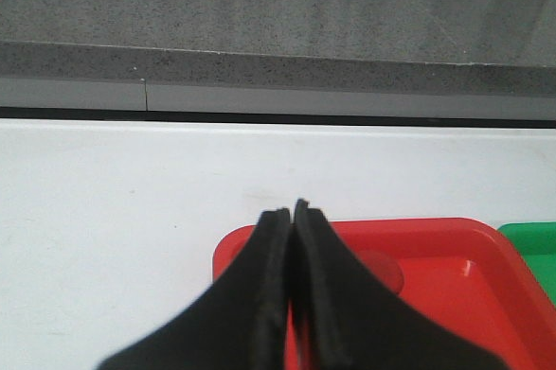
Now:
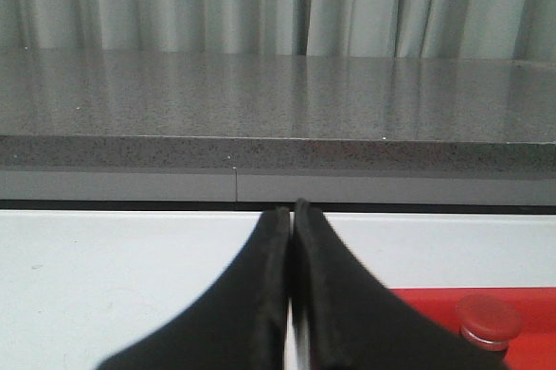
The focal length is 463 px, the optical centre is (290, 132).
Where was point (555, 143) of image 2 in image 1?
[471, 64]
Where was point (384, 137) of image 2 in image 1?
[305, 53]
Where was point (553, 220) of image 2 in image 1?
[456, 135]
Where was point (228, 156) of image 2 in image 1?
[134, 67]
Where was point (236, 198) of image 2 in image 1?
[146, 107]
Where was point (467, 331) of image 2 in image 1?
hidden
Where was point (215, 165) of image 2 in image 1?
[120, 75]
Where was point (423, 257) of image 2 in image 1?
[332, 177]
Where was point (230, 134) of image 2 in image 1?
[136, 43]
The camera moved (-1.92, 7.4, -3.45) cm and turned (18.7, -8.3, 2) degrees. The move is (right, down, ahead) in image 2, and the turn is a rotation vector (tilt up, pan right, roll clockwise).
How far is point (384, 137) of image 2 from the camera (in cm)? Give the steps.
Match in image 1: (305, 53)
Lens distortion: small
Without the rotation = (305, 53) rotated by (-18.7, 8.3, -2) degrees = (373, 204)
Shift in y = 204 - 137 = 67 px
Pixels from centre = 204 - 132 = 72 px
Depth = (focal length · move down - pixels from centre · move ahead) / shift = (463 · 7.4 - 72 · (-3.45)) / 67 = (3426.2 - (-248.4)) / 67 = 3674.6 / 67 = 54.8 cm
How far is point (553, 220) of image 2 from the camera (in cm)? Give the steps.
Match in image 1: (456, 135)
Lens distortion: small
Without the rotation = (456, 135) rotated by (-18.7, 8.3, -2) degrees = (552, 290)
Shift in y = 290 - 220 = 70 px
Pixels from centre = 290 - 132 = 158 px
Depth = (focal length · move down - pixels from centre · move ahead) / shift = (463 · 7.4 - 158 · (-3.45)) / 70 = (3426.2 - (-545.1)) / 70 = 3971.3 / 70 = 56.7 cm
